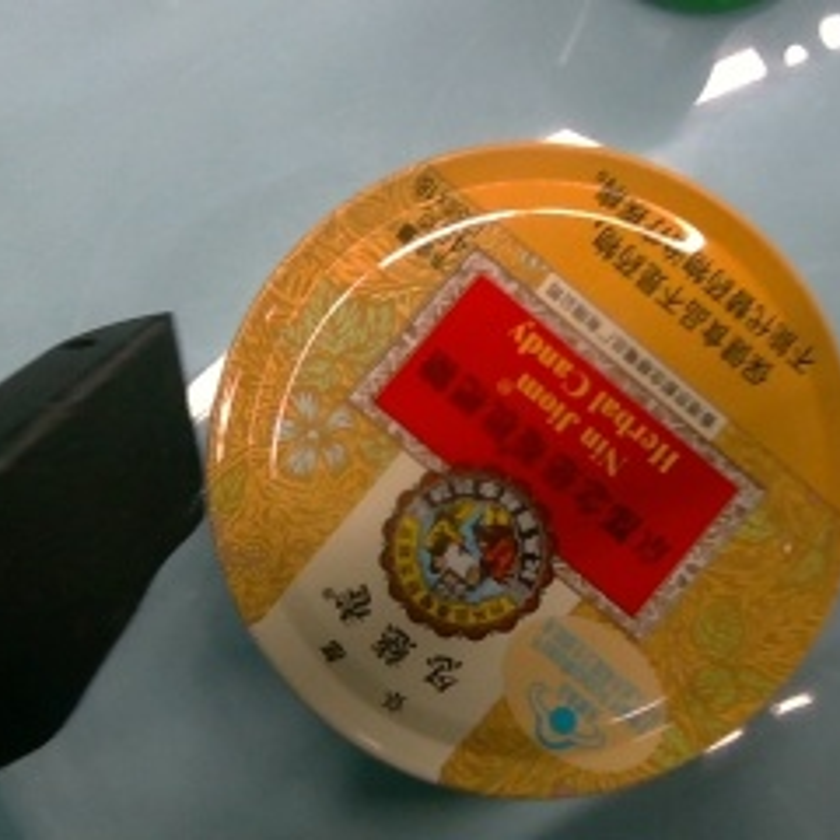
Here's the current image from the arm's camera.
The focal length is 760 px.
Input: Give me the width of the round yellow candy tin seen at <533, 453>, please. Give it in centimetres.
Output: approximately 6.7 centimeters
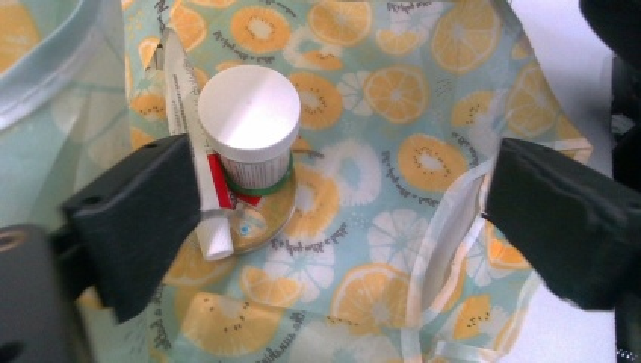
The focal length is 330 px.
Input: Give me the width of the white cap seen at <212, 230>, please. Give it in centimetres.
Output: approximately 1.3 centimeters
